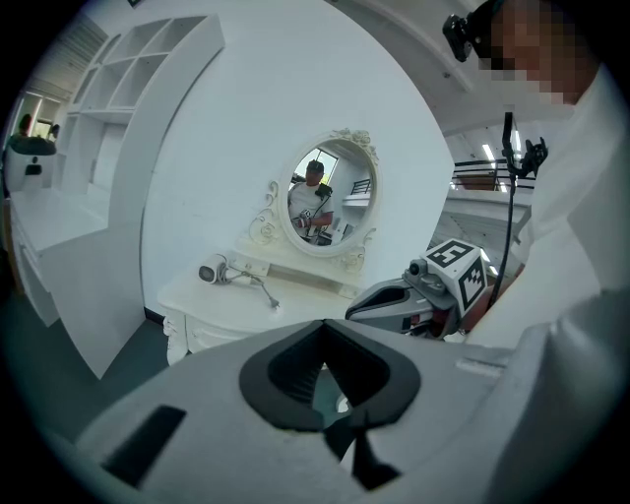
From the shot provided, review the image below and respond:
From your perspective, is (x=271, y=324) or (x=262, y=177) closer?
(x=271, y=324)

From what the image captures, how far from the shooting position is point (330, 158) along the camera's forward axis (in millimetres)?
726

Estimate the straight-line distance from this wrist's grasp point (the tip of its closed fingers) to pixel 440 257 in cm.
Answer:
18.4

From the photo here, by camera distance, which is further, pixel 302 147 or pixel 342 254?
pixel 342 254

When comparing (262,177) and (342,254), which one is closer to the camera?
(262,177)

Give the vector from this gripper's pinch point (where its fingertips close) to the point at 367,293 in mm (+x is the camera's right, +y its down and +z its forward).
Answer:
(70, 15, 114)

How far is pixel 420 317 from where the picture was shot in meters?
0.16

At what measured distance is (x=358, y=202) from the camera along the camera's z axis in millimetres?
835

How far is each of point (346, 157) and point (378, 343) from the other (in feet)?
2.93

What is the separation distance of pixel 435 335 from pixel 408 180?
0.98m

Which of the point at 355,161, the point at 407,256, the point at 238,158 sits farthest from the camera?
the point at 407,256

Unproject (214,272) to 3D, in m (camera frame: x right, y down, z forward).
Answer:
(-0.344, 0.071, 0.430)

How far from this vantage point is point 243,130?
1.848 ft

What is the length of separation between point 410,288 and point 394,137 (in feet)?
3.19

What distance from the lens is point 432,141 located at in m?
0.80

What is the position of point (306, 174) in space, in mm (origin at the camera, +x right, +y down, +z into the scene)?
(-60, -393, 716)

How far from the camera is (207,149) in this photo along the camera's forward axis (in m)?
0.55

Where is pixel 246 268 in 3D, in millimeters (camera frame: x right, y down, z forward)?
(-308, 76, 600)

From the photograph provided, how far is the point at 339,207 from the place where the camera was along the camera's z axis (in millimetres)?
818

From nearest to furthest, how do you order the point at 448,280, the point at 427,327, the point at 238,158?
1. the point at 448,280
2. the point at 427,327
3. the point at 238,158

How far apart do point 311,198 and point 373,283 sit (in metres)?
0.70

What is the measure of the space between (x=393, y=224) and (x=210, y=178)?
3.557 feet

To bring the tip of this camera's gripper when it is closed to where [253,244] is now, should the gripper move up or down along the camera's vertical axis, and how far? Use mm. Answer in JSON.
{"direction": "up", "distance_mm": 83}

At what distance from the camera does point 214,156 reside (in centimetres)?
57.3

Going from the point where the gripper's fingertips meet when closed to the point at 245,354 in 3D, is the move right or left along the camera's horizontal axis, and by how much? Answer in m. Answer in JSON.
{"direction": "left", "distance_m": 0.044}

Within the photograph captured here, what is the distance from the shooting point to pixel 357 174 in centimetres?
79.0

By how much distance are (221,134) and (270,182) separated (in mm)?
368
